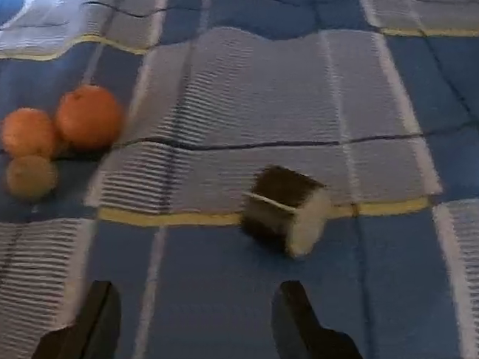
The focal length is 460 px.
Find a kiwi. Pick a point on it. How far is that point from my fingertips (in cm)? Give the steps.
Where the fingertips would meet: pixel (198, 296), depth ≈ 12.9 cm
Kiwi: pixel (32, 175), depth ≈ 23.9 cm
Ahead = object depth − fingertip depth = 23.9 − 12.9 = 11.0 cm
Right of the fingertips ≈ -9.0 cm
Down from the fingertips ≈ -3.4 cm
Distance = √(ahead² + right² + down²) = √(11.0² + (-9.0)² + (-3.4)²) = 14.6 cm
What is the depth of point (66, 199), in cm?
24.1
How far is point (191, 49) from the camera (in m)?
0.309
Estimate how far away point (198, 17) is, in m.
0.346
